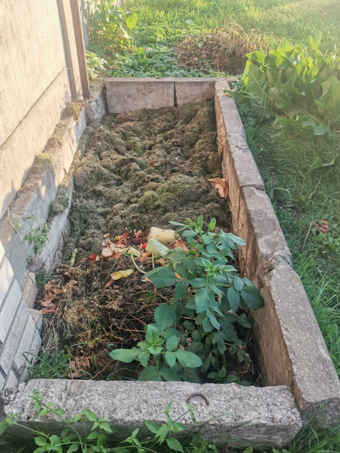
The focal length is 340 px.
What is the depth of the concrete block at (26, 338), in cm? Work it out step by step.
Edge pixels: (33, 320), (17, 366)
Real span ≈ 24.4 cm
Span in pixels = sqrt((33 - 17)^2 + (366 - 320)^2) = 49 px
Distance from the camera = focal length * real span / span in pixels = 340 * 24.4 / 49 = 169.3 cm
